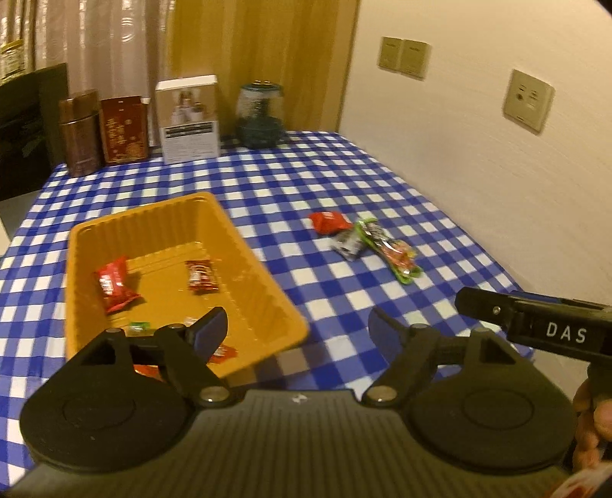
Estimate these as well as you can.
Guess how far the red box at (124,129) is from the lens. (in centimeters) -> Around 53.2 cm.
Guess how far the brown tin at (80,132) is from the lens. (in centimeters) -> Around 47.5 cm.
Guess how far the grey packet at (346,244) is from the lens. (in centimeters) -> Around 40.4 cm.
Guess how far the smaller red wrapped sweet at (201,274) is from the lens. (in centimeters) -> Around 33.4 cm.
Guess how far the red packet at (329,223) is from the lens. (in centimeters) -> Around 43.8 cm.
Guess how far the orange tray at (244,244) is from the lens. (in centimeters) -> Around 31.6 cm.
